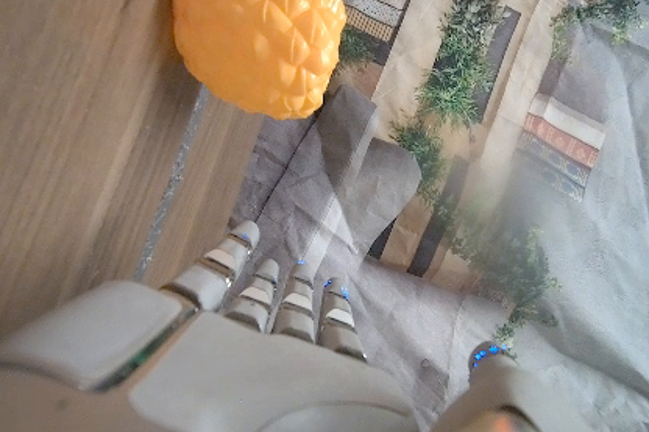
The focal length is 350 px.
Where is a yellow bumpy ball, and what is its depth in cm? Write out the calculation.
Position in the image: (259, 28)
Opposite edges: (173, 38), (339, 38)
Span in pixels = 339 - 173 = 166 px
Real span ≈ 9.0 cm
Depth = focal length * real span / span in pixels = 350 * 9.0 / 166 = 19.0 cm
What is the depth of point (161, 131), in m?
0.223
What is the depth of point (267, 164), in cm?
53.6
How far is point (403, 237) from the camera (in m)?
0.557
